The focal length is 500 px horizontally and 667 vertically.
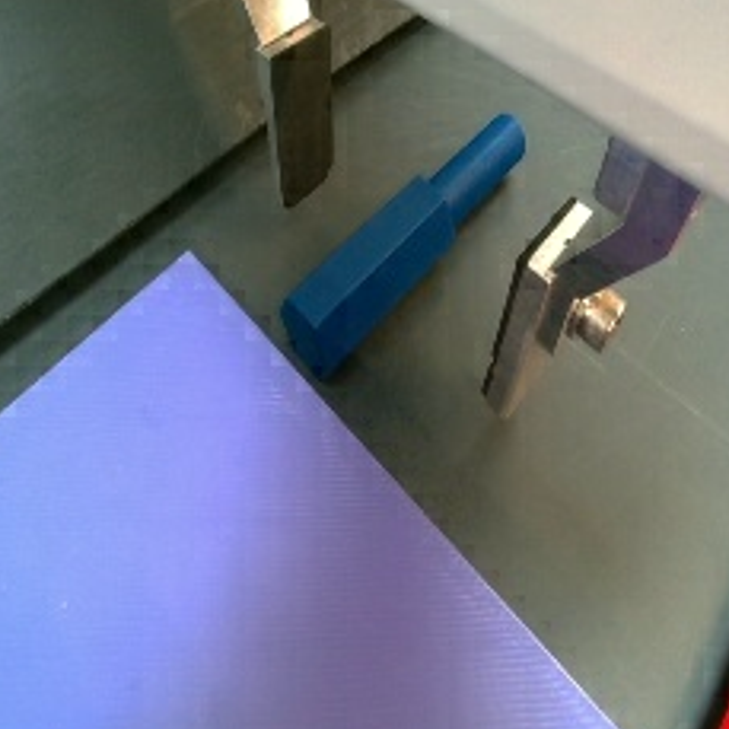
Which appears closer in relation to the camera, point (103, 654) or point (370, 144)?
point (103, 654)

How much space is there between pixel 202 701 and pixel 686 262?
18.1cm

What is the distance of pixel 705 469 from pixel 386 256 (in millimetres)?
99

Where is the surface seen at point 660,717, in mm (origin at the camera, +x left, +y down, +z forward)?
(-66, 59, 110)

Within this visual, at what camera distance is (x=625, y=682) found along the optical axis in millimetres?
113

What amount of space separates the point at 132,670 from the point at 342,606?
1.10 inches

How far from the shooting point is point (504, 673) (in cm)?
6.4

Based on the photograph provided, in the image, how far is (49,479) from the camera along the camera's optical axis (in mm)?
75

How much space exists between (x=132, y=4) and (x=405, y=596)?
166 mm

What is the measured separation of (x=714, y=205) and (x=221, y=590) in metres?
0.201

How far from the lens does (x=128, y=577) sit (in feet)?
0.225

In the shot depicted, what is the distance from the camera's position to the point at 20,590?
2.67 inches

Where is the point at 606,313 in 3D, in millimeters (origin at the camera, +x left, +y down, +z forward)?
(-54, -9, 111)

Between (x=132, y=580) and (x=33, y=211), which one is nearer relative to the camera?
(x=132, y=580)

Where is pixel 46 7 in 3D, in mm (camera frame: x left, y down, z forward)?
(95, -80, 148)

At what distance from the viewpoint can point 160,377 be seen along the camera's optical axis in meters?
0.083

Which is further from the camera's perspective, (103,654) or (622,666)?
(622,666)

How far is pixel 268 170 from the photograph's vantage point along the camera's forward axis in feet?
0.620

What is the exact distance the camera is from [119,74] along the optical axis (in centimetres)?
16.0

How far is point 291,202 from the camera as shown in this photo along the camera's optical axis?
0.170 metres

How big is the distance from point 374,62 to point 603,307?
0.495 feet

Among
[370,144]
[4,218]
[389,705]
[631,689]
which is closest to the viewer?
[389,705]

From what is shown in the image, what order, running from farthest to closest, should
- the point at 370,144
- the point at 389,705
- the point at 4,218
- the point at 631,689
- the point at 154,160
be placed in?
the point at 370,144 → the point at 154,160 → the point at 4,218 → the point at 631,689 → the point at 389,705
